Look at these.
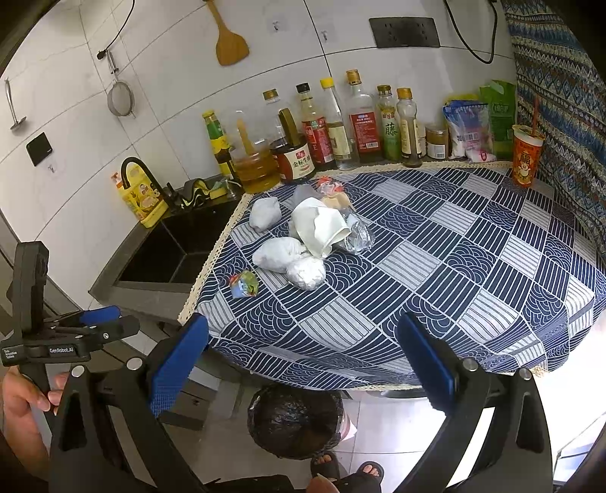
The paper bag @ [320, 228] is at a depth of 0.342m.
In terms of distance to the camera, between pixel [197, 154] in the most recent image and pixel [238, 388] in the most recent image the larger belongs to pixel [238, 388] in the most recent image.
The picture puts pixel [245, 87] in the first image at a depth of 0.520m.
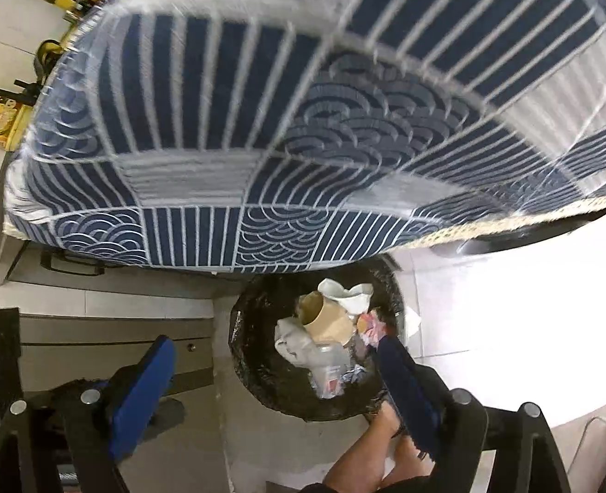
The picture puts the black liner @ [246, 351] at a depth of 0.398m.
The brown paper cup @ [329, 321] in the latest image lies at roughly 0.397m from the camera.
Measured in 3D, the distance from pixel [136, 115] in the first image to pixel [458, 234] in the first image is 1.039m.
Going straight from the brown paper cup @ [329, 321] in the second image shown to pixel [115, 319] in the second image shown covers 0.665m.
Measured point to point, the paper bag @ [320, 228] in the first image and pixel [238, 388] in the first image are 1.125m apart.
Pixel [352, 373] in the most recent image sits 0.382m from the camera.
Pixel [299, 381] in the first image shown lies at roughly 0.451m from the camera.
